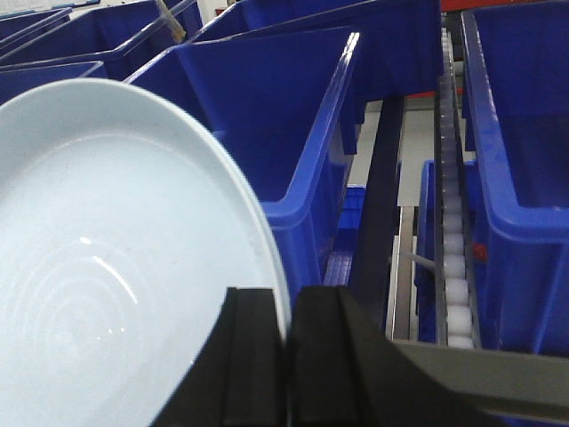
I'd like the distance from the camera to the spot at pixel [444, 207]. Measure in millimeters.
~576 mm
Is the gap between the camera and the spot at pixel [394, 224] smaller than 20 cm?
No
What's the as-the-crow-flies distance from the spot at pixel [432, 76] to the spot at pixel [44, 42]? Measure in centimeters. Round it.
~98 cm
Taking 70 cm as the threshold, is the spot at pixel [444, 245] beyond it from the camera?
No
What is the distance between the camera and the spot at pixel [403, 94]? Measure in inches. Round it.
~31 in
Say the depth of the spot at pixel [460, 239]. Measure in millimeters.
~525 mm
